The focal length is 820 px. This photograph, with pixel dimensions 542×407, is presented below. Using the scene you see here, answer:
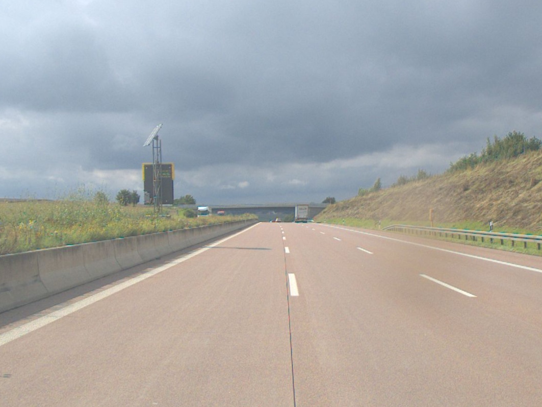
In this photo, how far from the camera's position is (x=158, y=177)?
39.8 metres

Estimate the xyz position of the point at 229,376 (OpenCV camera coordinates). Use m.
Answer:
(-0.39, 1.56, 7.80)

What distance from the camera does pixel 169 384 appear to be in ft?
24.6

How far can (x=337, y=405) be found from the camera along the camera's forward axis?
6.58 meters

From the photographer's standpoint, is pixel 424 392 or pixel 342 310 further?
pixel 342 310

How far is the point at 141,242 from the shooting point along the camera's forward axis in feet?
86.5

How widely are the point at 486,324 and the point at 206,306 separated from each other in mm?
4620

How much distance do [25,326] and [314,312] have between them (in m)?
4.24

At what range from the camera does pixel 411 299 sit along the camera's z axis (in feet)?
48.8

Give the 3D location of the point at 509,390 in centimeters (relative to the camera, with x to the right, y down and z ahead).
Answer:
(209, 156, 710)

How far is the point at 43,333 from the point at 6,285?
3312 millimetres

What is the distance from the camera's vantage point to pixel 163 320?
38.9 ft

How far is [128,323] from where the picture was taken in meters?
11.6

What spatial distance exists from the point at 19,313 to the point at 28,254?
2.29 m

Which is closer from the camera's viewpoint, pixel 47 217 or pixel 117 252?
pixel 47 217

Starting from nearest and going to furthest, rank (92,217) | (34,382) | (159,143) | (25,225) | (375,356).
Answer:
1. (34,382)
2. (375,356)
3. (25,225)
4. (92,217)
5. (159,143)

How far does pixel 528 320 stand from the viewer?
1191 cm

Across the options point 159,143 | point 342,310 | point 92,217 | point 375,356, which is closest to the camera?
point 375,356

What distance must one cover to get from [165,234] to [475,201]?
50432 millimetres

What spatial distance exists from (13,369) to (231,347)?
245cm

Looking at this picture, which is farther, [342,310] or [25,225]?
[25,225]

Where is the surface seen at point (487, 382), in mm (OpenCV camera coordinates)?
(1963, 1540, 7336)

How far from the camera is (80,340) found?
32.8 feet
